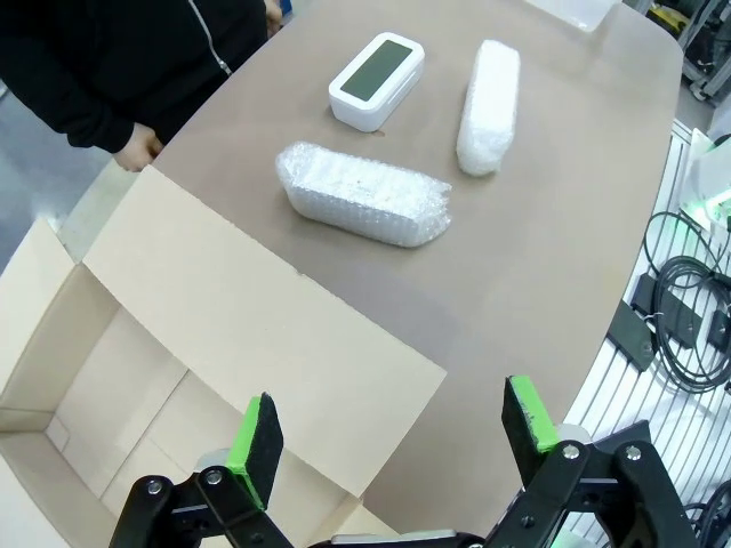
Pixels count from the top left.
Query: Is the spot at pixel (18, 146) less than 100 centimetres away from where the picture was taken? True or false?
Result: False
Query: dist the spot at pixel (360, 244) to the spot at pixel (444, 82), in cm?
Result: 26.1 centimetres
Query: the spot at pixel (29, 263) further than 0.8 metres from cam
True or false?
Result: False
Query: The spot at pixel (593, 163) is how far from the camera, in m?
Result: 0.473 metres
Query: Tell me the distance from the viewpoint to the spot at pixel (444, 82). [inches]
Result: 20.1 inches
